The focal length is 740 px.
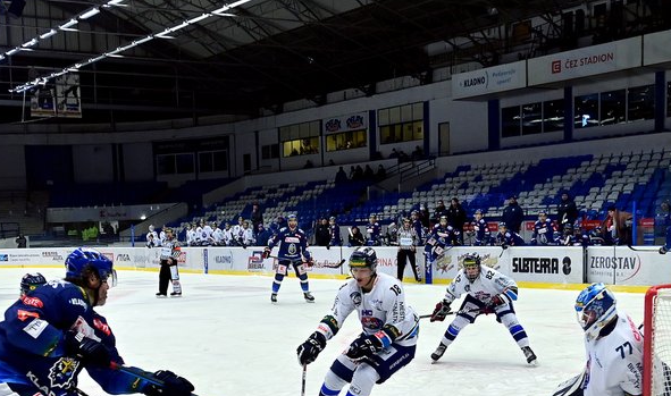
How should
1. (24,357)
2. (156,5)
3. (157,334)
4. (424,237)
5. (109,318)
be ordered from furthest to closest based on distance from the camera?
(156,5) > (424,237) > (109,318) > (157,334) > (24,357)

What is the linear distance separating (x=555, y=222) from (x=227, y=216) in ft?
66.9

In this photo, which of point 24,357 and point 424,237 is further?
point 424,237

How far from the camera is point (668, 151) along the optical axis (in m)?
20.8

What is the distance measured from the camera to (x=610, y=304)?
3.83 meters

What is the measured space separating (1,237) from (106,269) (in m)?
36.6

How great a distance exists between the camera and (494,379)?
6.72 metres

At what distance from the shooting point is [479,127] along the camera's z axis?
2839cm

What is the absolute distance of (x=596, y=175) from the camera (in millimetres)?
21361

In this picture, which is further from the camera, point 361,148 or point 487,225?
point 361,148

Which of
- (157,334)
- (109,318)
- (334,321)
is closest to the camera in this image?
(334,321)

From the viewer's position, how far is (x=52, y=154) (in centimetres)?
4483

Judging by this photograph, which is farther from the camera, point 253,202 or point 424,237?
point 253,202

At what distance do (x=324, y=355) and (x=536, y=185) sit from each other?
51.7 ft

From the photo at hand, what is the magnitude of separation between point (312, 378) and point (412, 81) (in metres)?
25.2

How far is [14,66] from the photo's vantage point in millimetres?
34081

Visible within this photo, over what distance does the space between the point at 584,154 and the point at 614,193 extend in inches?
175

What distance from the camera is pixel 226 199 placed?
39.2m

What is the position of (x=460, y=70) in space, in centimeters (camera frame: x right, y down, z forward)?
(473, -478, 2795)

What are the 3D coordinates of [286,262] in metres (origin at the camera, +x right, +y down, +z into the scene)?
(-0.92, 1.26, 14.44)

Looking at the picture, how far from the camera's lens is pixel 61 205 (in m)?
42.5

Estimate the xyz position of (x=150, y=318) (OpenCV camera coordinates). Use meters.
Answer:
(-3.02, 2.00, 12.52)

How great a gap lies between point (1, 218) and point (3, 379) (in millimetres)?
41617
